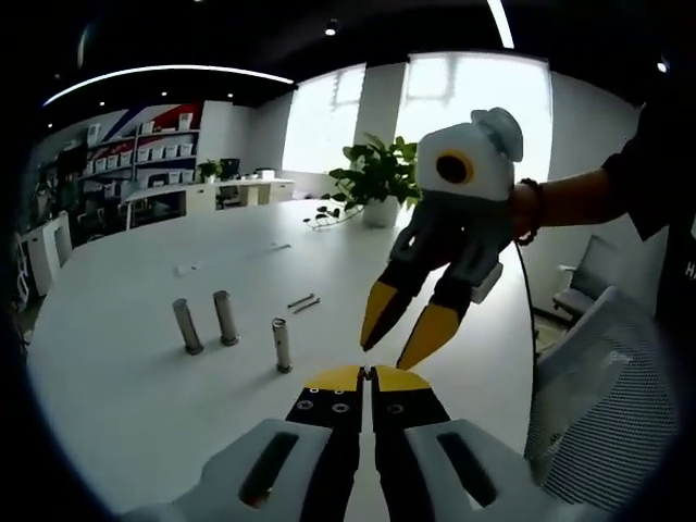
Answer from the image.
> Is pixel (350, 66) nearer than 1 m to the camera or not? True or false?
false
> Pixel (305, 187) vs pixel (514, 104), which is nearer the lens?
pixel (514, 104)
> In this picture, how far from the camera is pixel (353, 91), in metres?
about 2.76 m
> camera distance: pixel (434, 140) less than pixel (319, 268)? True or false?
true
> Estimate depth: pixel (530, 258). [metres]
about 1.84 m
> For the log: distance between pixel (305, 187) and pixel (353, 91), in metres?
about 1.83 m
